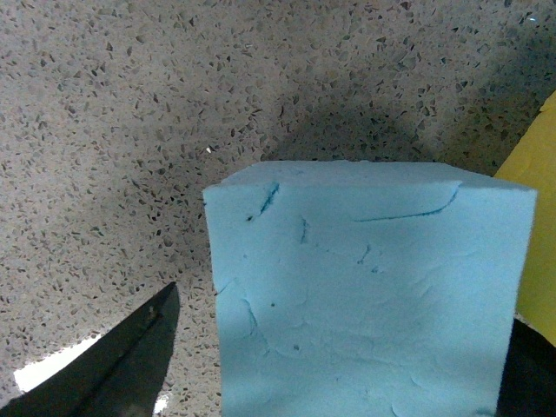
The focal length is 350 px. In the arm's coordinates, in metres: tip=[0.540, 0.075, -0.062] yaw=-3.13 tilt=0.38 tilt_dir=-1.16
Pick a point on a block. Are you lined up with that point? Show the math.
Block: at (369, 296)
Going straight down, the gripper lands at: (305, 290)
Offset right in the image ≈ 0.015 m
Offset up in the image ≈ 0.013 m
Image right, in the arm's axes = (cos(yaw), sin(yaw)) = (cos(-3.13), sin(-3.13)) = (-1.000, -0.012)
Image up, in the arm's axes = (-sin(yaw), cos(yaw)) = (0.012, -1.000)
Move = offset right * image right + offset up * image up = 0.015 * (-1.000, -0.012) + 0.013 * (0.012, -1.000) = (-0.015, -0.013) m
Goal = tip + move = (0.540, 0.075) + (-0.015, -0.013) = (0.525, 0.062) m
Length of the move = sqrt((-0.015)^2 + (-0.013)^2) = 0.01985 m
Lined up (within 0.02 m)? 0.01985 < 0.02, so yes
